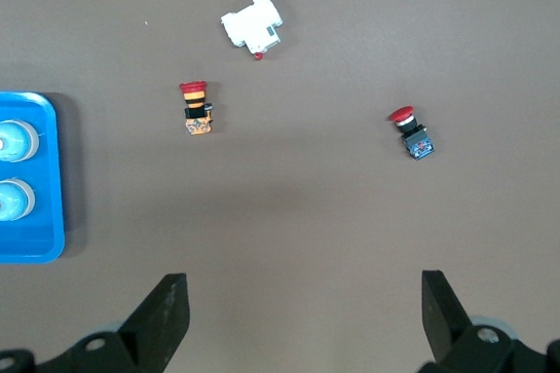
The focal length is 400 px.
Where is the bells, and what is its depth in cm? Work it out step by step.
Location: (16, 141)
Edges: (20, 120), (20, 160)
Apparent span = 160 - 120 = 40 px
Real span ~ 6.0 cm
Distance = focal length * real span / apparent span = 400 * 6.0 / 40 = 60.0 cm
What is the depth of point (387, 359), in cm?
67.4
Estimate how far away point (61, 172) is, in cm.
62.1
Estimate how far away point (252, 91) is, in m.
0.612
